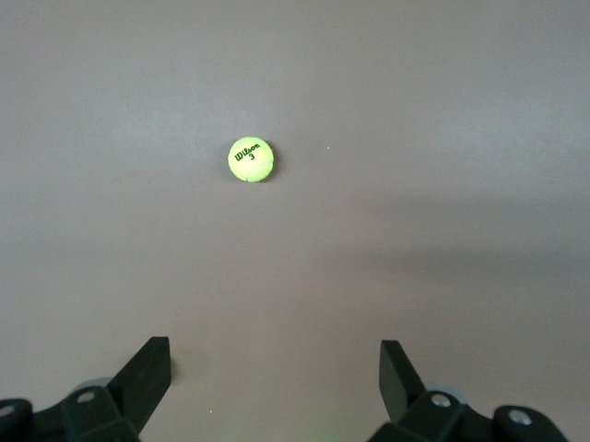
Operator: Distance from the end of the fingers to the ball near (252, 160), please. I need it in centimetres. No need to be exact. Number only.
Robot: 40
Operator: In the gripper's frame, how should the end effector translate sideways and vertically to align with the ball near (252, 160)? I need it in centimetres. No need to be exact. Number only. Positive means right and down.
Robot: [-6, -12]
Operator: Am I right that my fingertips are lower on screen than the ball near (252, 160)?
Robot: yes
